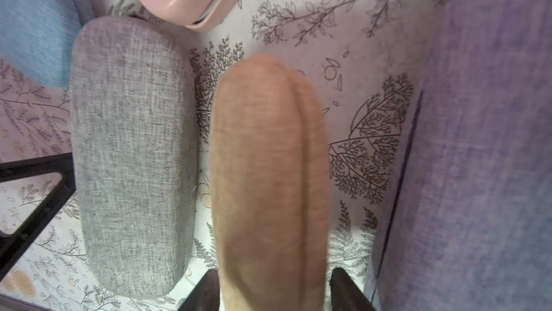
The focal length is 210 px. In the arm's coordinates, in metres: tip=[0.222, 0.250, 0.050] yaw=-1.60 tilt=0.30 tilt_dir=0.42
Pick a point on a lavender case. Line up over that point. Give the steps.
Lavender case: at (481, 174)
Where the gripper would land: (275, 285)
Gap right in the picture ≈ 0.070 m
Gap up in the picture ≈ 0.051 m
Picture right, in the arm's axes = (cos(yaw), sin(yaw)) = (cos(-1.60), sin(-1.60)) = (-0.029, -1.000)
Picture up, in the arm's axes = (-sin(yaw), cos(yaw)) = (1.000, -0.029)
Move = gap right × picture right + gap up × picture up = 0.070 × (-0.029, -1.000) + 0.051 × (1.000, -0.029) = (0.049, -0.071) m
Target = tip + move = (0.222, 0.250) + (0.049, -0.071) = (0.271, 0.179) m
Distance to move = √(0.049² + (-0.071)²) = 0.086 m
Lined up already (within 0.02 m)? 0.086 ≥ 0.02, so no
